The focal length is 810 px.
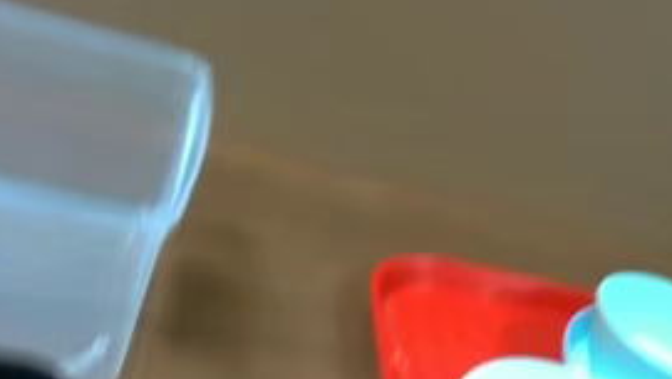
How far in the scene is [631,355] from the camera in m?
0.422

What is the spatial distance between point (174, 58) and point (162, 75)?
1.2cm

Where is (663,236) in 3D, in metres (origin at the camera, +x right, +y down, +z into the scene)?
(0.289, 0.041, 0.676)

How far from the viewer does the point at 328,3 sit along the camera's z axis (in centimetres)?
58.4

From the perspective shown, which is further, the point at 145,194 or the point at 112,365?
the point at 145,194

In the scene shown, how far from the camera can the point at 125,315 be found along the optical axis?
34.5cm

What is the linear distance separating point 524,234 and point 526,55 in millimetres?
141

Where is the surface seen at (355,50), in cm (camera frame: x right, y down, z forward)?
(1.7, -10.1, 60.1)

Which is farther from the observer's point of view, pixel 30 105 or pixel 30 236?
pixel 30 105

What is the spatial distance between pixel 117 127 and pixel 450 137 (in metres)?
0.258

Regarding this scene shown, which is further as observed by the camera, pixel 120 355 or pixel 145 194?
pixel 145 194

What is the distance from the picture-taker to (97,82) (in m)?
0.469

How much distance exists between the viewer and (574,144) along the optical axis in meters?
0.634

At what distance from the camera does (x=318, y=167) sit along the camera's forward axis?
63.0 cm

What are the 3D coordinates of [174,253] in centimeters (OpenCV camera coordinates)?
(-8.8, 3.7, 47.9)

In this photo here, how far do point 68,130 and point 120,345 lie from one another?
16.8 centimetres

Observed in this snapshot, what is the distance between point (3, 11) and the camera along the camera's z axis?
1.508 ft

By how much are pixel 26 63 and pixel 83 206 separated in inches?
7.08

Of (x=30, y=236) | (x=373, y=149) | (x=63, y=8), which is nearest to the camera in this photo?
(x=30, y=236)

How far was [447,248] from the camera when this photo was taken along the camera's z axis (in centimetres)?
57.2

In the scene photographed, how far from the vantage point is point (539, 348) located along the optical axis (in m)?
0.486

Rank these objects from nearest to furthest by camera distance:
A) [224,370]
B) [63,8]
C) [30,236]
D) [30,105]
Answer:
[30,236] < [224,370] < [30,105] < [63,8]

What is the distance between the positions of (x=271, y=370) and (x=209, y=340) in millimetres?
35
